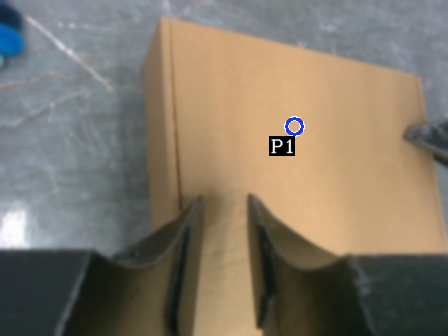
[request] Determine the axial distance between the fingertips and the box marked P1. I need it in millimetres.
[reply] 64 millimeters
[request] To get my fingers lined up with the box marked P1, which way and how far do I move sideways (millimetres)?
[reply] 48 millimeters right
